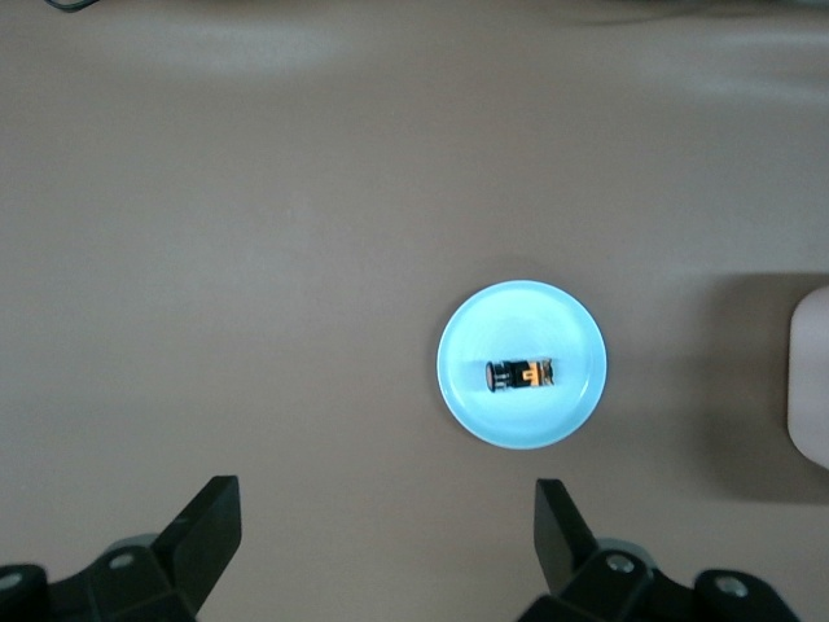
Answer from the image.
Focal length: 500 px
1. Would the blue plate make it through a 300 millimeters-wide passage?
Yes.
